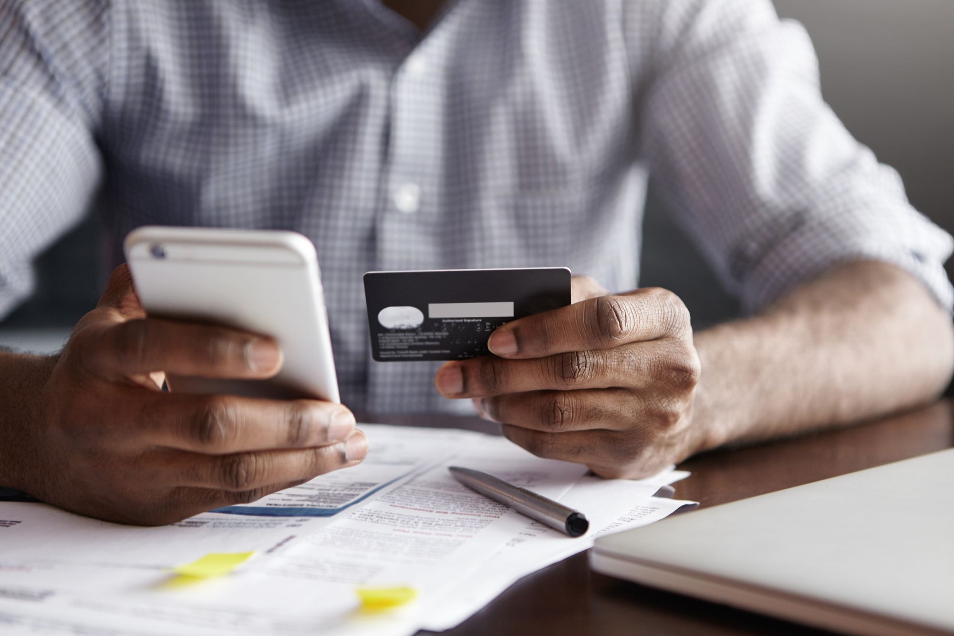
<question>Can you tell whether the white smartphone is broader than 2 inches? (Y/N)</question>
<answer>Y</answer>
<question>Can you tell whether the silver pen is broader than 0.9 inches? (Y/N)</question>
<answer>N</answer>
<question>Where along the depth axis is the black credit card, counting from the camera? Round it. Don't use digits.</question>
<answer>eighteen inches</answer>
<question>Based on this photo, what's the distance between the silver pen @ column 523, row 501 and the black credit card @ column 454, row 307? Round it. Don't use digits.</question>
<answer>three inches</answer>
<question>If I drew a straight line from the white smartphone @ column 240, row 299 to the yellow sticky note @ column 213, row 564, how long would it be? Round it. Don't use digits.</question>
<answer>four inches</answer>
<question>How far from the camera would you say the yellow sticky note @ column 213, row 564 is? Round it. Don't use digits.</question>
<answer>fifteen inches</answer>
